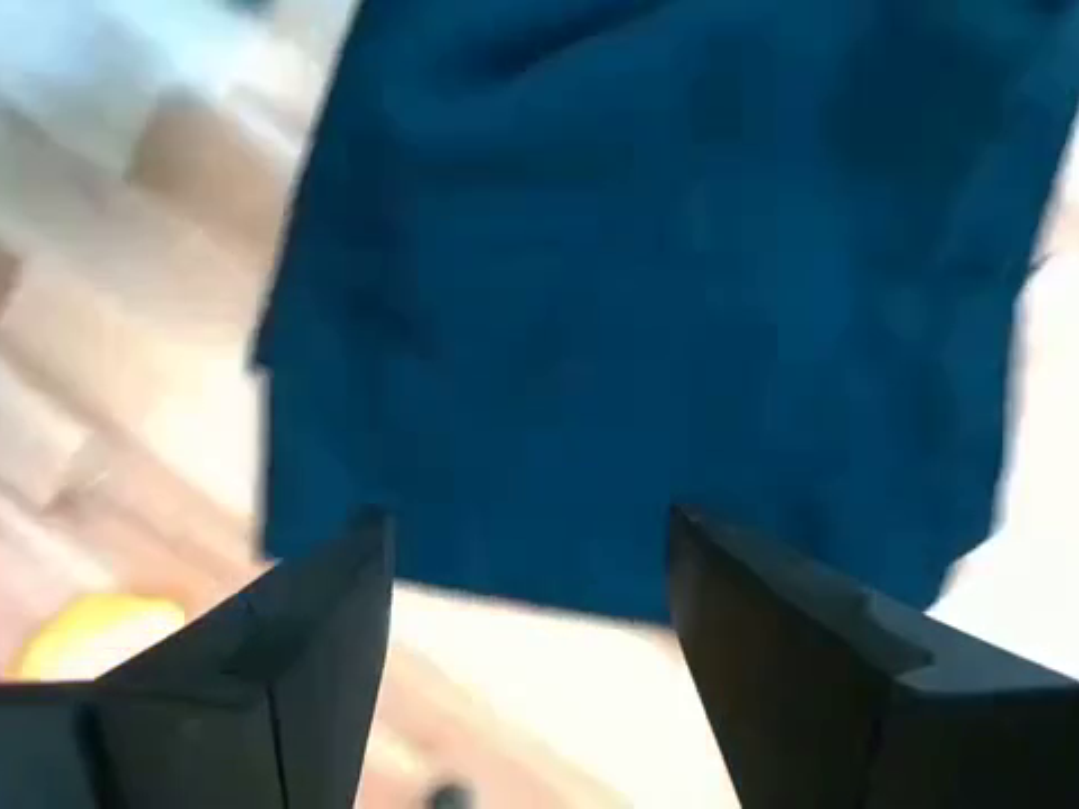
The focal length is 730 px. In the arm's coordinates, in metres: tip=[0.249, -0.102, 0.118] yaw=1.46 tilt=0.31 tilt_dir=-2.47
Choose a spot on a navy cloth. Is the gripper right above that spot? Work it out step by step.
Navy cloth: pixel (671, 210)
Spot straight below the gripper: (591, 413)
Offset right in the image ≈ 0.022 m
Offset up in the image ≈ 0.060 m
Image right, in the arm's axes = (cos(yaw), sin(yaw)) = (cos(1.46), sin(1.46)) = (0.111, 0.994)
Image up, in the arm's axes = (-sin(yaw), cos(yaw)) = (-0.994, 0.111)
Move = offset right × image right + offset up × image up = 0.022 × (0.111, 0.994) + 0.060 × (-0.994, 0.111) = (-0.057, 0.029) m
Target = tip + move = (0.249, -0.102) + (-0.057, 0.029) = (0.192, -0.073) m
Length of the move = √((-0.057)² + 0.029²) = 0.064 m
Lined up (within 0.02 m)? 0.064 ≥ 0.02, so no
